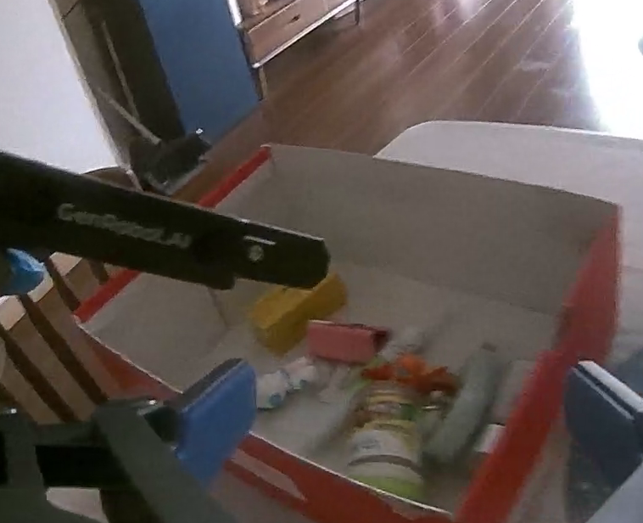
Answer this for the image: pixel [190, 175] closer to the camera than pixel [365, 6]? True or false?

True.

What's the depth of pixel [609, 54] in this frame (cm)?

231.8 cm.

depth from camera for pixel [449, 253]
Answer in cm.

45.3 cm.

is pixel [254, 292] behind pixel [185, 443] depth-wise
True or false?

True.

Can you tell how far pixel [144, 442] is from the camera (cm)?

8.6 cm.

